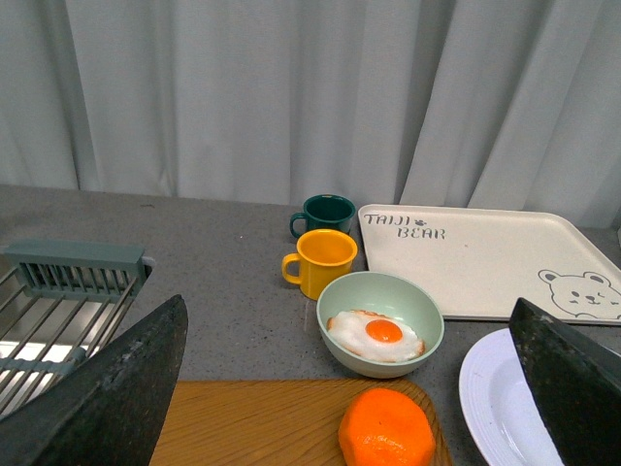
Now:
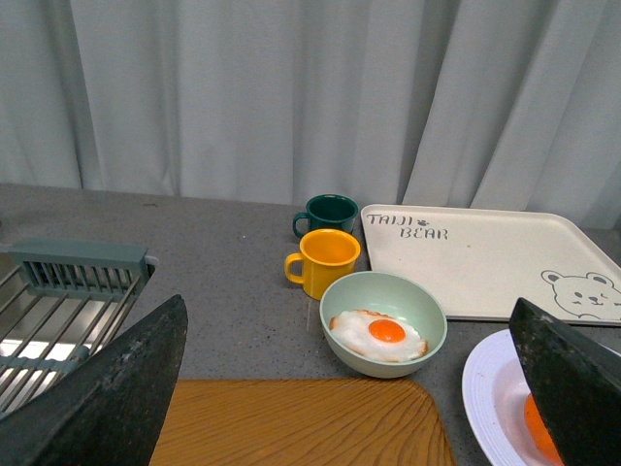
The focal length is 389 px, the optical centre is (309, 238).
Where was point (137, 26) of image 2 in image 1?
[133, 27]
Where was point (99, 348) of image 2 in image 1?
[96, 349]
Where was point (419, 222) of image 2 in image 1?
[416, 222]
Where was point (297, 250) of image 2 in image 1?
[294, 251]
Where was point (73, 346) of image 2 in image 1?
[70, 347]
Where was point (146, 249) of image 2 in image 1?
[142, 249]
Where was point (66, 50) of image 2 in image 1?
[62, 51]
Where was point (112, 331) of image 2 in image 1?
[108, 332]
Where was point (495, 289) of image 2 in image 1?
[492, 289]
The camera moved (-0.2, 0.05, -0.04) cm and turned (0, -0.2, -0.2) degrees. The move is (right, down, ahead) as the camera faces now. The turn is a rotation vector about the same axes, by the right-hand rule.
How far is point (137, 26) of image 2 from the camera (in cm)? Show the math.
Match in image 1: (133, 27)
Lens distortion: small
With the camera's turn undone = (133, 27) rotated by (0, 0.2, 0.2) degrees = (135, 27)
Disparity in x = 135 − 137 = -2 px, too small to triangulate
Estimated depth ≈ 55.6 cm
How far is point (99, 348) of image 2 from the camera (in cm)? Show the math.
Match in image 1: (96, 349)
Lens distortion: small
With the camera's turn undone = (96, 349) rotated by (0, 0.2, 0.2) degrees = (97, 348)
Disparity in x = 97 − 99 = -2 px, too small to triangulate
Estimated depth ≈ 44.8 cm
